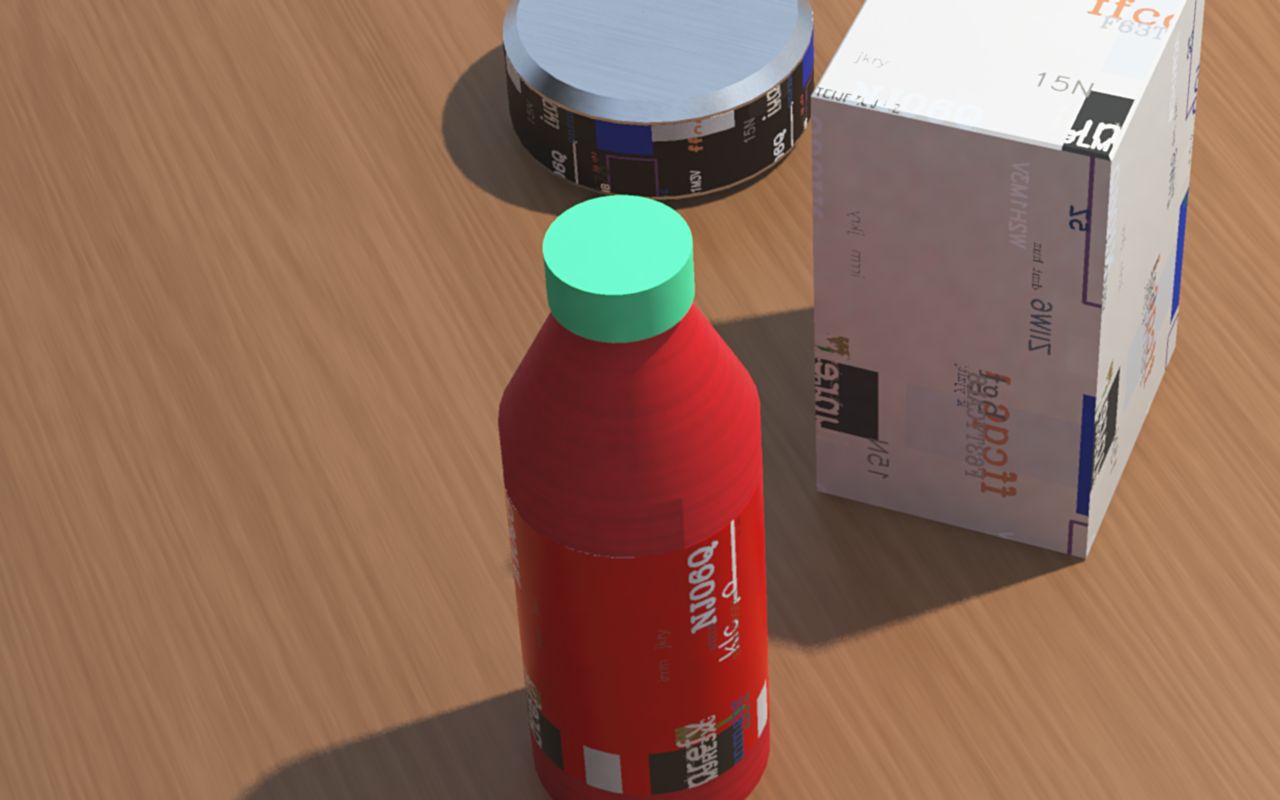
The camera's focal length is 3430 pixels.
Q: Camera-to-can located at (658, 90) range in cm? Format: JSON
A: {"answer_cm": 91.1}
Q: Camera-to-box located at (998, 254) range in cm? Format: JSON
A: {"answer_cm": 77.3}
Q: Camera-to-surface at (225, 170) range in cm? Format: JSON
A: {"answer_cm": 95.1}
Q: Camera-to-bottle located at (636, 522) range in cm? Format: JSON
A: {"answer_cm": 70.4}
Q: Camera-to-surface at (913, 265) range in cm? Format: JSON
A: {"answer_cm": 78.5}
